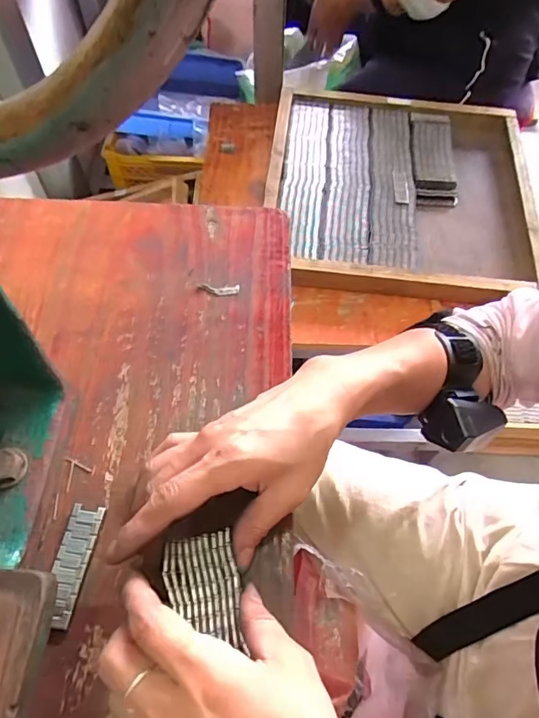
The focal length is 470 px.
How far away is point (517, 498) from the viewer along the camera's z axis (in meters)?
0.465

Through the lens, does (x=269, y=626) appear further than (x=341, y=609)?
No

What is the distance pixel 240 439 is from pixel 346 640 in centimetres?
37.2

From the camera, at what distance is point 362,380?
28.4 cm

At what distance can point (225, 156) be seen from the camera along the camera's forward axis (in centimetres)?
78.6

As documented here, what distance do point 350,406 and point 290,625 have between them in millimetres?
335

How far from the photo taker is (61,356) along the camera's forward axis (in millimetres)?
347

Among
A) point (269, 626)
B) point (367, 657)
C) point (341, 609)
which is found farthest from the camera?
point (367, 657)

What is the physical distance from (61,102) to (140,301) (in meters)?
0.173

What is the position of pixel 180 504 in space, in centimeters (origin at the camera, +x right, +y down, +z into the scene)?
(-4.4, 7.2, 23.0)

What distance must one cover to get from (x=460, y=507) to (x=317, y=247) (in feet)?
1.240

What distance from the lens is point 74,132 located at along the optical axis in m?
0.228

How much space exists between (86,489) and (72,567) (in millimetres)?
46

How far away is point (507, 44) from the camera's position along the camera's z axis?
2.688 ft

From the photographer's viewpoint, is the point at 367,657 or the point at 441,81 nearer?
the point at 367,657

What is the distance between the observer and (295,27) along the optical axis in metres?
1.069

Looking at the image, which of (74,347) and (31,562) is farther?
(74,347)

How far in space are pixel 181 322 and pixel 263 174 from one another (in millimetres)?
496

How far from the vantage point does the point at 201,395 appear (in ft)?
1.088

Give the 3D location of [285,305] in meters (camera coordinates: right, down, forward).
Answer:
(0.013, -0.041, 0.372)

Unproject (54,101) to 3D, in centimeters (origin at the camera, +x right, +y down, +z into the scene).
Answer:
(-9.3, -11.1, 21.9)

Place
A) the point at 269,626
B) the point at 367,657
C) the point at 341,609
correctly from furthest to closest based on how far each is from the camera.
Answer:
the point at 367,657
the point at 341,609
the point at 269,626

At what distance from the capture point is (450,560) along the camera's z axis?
1.491 ft
